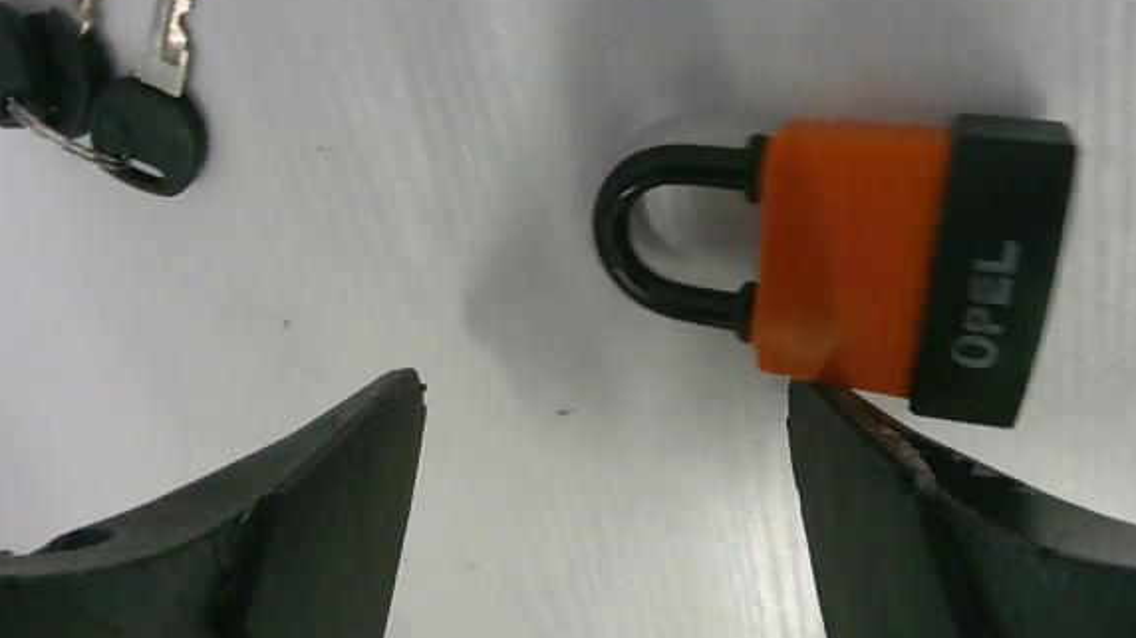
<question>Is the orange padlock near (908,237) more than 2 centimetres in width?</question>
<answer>yes</answer>
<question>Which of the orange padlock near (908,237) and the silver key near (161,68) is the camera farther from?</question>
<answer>the silver key</answer>
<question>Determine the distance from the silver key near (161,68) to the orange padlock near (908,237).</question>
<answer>~14.3 centimetres</answer>
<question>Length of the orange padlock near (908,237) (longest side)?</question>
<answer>~7.1 centimetres</answer>
